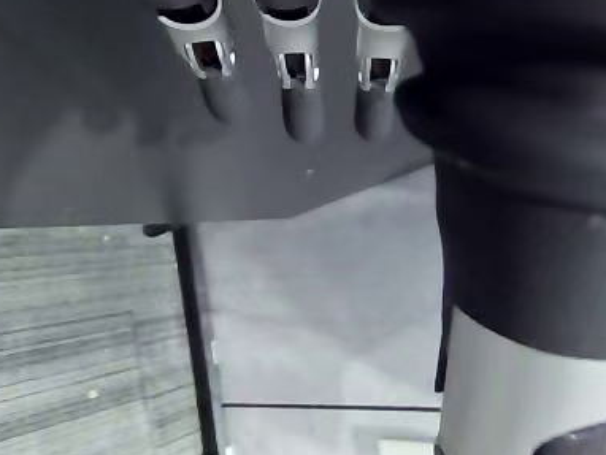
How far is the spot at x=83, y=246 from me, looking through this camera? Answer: About 68.1 cm
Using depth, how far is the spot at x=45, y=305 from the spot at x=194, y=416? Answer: About 24.5 cm
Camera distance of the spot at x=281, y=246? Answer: About 64.9 cm
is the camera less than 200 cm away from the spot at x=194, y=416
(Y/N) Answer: Y
